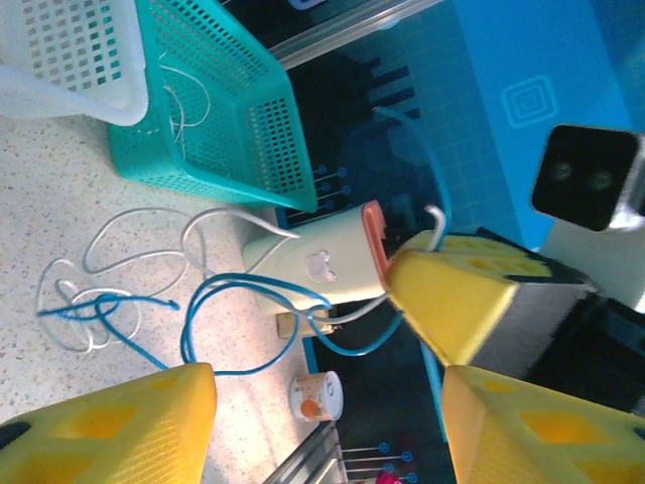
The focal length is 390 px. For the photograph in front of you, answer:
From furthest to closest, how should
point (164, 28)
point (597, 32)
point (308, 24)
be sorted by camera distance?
point (308, 24) > point (597, 32) > point (164, 28)

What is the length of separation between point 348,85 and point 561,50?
36.8 cm

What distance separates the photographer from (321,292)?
0.567 metres

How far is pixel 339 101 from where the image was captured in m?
0.780

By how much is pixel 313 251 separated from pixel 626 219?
425 millimetres

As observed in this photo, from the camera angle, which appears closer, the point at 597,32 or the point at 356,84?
the point at 597,32

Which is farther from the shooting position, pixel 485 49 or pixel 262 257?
pixel 485 49

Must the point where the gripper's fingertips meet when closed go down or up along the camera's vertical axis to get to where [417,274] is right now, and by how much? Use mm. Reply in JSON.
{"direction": "up", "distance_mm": 23}

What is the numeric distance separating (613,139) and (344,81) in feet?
2.256

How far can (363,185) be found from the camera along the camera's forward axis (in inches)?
29.63

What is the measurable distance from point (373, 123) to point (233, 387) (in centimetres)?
52.8

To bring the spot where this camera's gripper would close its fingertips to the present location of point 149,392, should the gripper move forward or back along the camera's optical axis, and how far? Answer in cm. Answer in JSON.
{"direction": "back", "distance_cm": 1.8}

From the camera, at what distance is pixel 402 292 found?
13.4 centimetres

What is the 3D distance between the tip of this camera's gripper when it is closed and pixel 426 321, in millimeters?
52

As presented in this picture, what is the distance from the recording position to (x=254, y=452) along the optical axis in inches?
19.97

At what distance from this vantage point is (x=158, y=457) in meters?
0.065

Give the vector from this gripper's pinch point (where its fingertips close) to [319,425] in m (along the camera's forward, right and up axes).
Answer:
(0.600, -0.006, -0.291)

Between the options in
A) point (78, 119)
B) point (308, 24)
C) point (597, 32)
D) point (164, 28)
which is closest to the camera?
point (78, 119)

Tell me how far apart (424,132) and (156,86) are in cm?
50.1

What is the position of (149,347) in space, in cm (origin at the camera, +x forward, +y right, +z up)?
(39.7, -17.6, -10.8)

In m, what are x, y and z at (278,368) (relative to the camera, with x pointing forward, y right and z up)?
(0.614, -0.069, -0.199)

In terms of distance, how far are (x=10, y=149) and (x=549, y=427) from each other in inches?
15.80

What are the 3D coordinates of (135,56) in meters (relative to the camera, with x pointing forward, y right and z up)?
(0.329, -0.158, 0.156)

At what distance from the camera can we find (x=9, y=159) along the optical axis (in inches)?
12.43

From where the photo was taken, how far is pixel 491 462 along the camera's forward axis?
68 mm

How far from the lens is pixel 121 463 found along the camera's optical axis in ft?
0.180

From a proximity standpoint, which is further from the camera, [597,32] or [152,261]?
[597,32]
